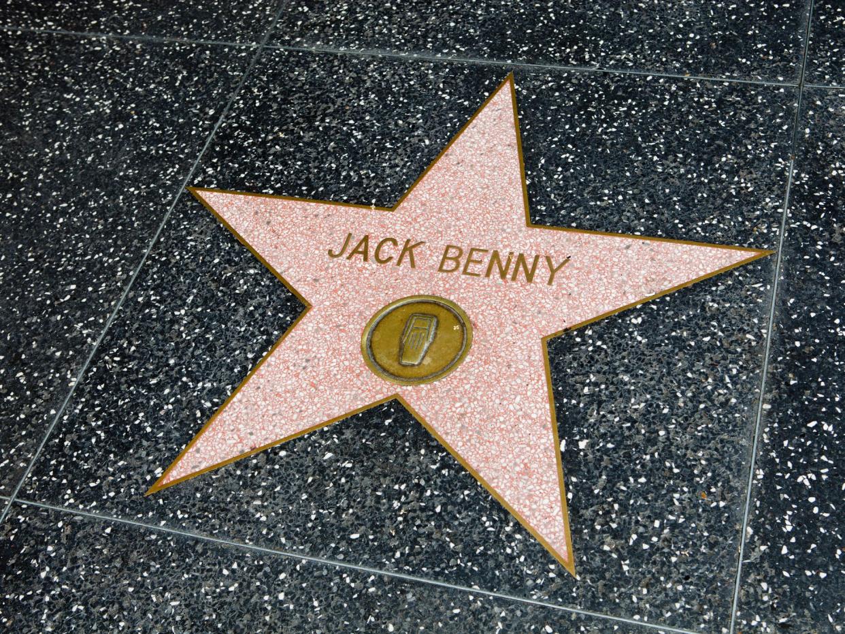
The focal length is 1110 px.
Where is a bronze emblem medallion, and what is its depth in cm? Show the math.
Pixel: (416, 340)
Opposite edges: (362, 353), (471, 326)
Size in pixels = sqrt((471 - 362)**2 + (353 - 326)**2) = 112 px
Actual size ~ 15.6 cm
Depth = focal length * actual size / size in pixels = 1110 * 15.6 / 112 = 154.6 cm
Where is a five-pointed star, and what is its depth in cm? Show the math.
Pixel: (495, 308)
Opposite edges: (153, 486), (765, 254)
Size in pixels = sqrt((765 - 153)**2 + (486 - 254)**2) = 654 px
Actual size ~ 91.1 cm
Depth = focal length * actual size / size in pixels = 1110 * 91.1 / 654 = 154.6 cm
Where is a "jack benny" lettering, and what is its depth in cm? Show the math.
Pixel: (454, 259)
Opposite edges: (328, 250), (560, 269)
Size in pixels = sqrt((560 - 328)**2 + (269 - 250)**2) = 233 px
Actual size ~ 33.4 cm
Depth = focal length * actual size / size in pixels = 1110 * 33.4 / 233 = 159.1 cm
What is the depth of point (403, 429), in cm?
149.5
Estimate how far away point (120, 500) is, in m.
1.49
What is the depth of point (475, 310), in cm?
155.3
